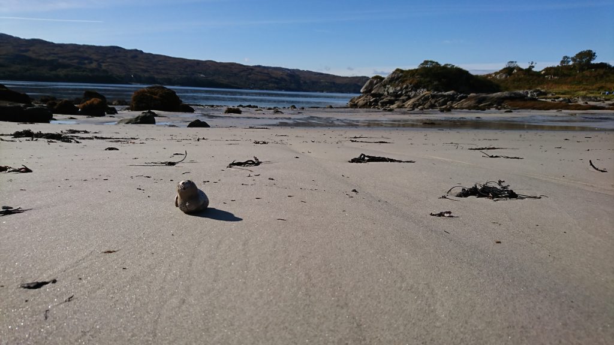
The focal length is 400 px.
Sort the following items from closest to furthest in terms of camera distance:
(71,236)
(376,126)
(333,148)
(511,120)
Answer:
1. (71,236)
2. (333,148)
3. (376,126)
4. (511,120)

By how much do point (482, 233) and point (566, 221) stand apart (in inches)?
33.0

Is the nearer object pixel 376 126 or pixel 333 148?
pixel 333 148

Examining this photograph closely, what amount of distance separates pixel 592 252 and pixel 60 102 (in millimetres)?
18769

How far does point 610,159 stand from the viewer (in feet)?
21.5

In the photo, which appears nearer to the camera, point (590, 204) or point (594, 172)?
point (590, 204)

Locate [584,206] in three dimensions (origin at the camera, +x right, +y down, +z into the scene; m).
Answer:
(2.46, 0.30, 3.54)

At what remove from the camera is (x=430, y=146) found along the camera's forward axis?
8625 millimetres

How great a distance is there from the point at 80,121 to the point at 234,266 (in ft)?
45.0

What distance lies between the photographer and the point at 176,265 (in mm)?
2035

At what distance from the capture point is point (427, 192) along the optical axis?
398 cm

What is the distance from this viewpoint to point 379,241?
2.46 m

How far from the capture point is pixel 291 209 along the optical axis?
3107 millimetres

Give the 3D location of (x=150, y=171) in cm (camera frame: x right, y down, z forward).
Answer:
(-171, -1, 439)

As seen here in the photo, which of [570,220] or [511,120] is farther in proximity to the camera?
[511,120]

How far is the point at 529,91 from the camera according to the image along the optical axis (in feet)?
154

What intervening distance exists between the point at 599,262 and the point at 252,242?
2041 mm

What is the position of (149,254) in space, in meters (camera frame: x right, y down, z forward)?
(-0.84, 0.44, 2.14)

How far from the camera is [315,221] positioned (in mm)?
2811

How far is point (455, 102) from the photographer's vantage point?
128 feet

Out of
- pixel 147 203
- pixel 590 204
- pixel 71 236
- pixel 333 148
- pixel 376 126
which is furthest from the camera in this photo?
pixel 376 126

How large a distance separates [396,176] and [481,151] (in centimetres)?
384

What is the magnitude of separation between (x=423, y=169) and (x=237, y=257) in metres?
3.66
